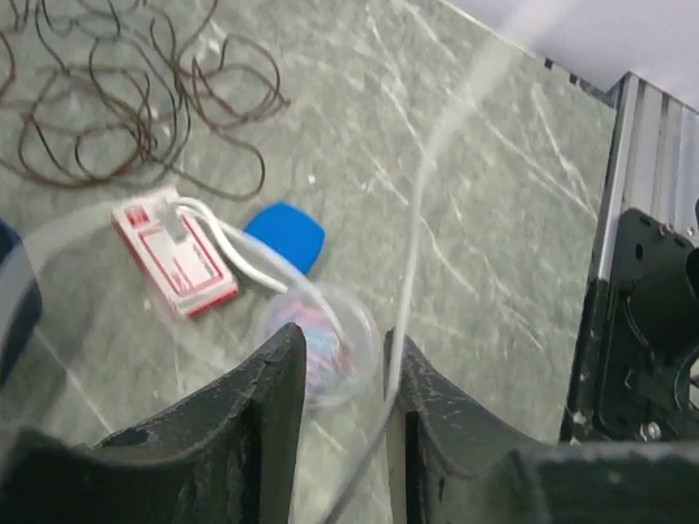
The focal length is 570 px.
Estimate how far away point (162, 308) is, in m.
0.296
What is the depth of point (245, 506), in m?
0.076
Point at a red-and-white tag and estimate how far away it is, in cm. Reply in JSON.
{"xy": [174, 249], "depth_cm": 29.8}
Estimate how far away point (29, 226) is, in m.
0.292
